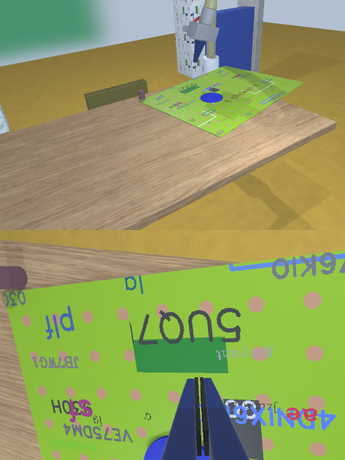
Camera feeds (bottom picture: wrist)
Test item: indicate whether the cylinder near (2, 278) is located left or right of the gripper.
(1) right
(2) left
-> (2)
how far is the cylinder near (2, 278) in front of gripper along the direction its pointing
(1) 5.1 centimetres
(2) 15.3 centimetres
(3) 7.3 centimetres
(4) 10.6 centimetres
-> (2)
